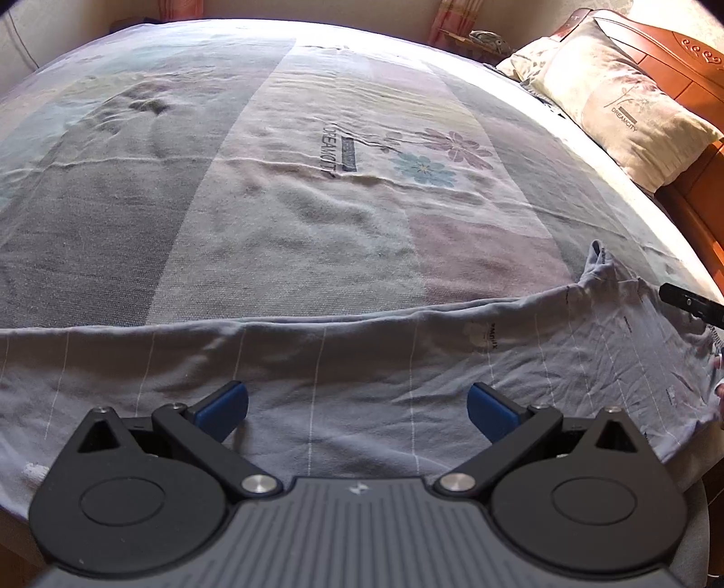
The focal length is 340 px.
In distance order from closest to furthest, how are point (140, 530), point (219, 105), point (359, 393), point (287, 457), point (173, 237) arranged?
point (140, 530) → point (287, 457) → point (359, 393) → point (173, 237) → point (219, 105)

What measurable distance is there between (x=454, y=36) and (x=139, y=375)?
2069 millimetres

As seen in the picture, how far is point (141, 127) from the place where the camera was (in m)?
0.281

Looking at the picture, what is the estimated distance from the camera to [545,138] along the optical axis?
0.557 meters

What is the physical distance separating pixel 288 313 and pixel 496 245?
193 mm

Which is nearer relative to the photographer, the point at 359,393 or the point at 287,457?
the point at 287,457

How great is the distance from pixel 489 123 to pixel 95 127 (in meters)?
0.602

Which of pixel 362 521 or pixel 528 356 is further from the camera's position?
pixel 528 356

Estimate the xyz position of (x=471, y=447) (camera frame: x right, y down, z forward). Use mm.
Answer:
(61, 76, 162)

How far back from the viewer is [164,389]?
5.68 inches

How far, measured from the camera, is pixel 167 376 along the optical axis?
14.7 centimetres

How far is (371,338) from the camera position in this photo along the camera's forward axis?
18.1 cm

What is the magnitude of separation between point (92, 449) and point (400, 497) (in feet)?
0.260

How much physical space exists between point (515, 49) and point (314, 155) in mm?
1928

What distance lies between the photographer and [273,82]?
15.97 inches

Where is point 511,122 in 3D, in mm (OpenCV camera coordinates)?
(304, -362, 549)

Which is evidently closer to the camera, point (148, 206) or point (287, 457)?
point (287, 457)

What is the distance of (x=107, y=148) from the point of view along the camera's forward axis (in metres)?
0.250

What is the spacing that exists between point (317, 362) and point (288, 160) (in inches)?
7.86

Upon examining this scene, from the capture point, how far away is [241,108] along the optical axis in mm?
337

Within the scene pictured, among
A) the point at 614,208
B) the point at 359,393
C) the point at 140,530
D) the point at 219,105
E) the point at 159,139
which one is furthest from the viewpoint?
the point at 614,208

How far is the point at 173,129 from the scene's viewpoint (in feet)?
0.935

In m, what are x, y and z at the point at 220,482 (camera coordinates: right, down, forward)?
(-0.030, 0.038, 0.061)
